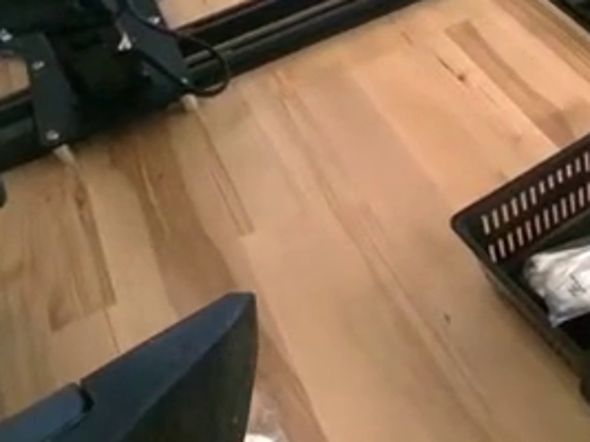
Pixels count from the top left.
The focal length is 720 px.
Q: From the camera's viewpoint, is the surface at (471, 239) closer in than the surface at (146, 45)? Answer yes or no.
A: Yes
Q: Give me the range from the camera to the surface at (533, 100). Answer in inches. Round it.
A: 20 inches
Q: What's the camera's distance to the surface at (283, 244)? Answer in inches. Round it.
A: 19 inches
Q: In three-dimensional space, how far apart are the surface at (471, 239) and the surface at (533, 100)? Answer in inches. Round it.
A: 7 inches
Q: Could you tell me how far apart the surface at (146, 45) and the surface at (513, 257) really are? Answer in inches. Round it.
A: 14 inches
Q: I'm trying to figure out if the surface at (80, 12) or the surface at (513, 257) is closer to the camera. Which?
A: The surface at (513, 257)
